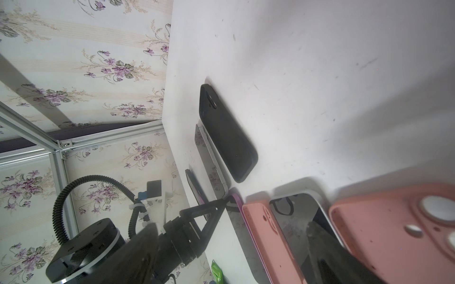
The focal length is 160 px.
Prompt: What side-to-side motion aligns the claw with the pink case seen at (370, 219)? Answer in m.
Response: right by 0.098 m

Prompt: Robot, how far forward along the approach axis is the pink case seen at (370, 219) from your fingertips? Answer in m.
Response: 0.015 m

Prompt: How far is the phone seen at (236, 149) from the end of the gripper fingers? Answer in m.
Response: 0.146 m

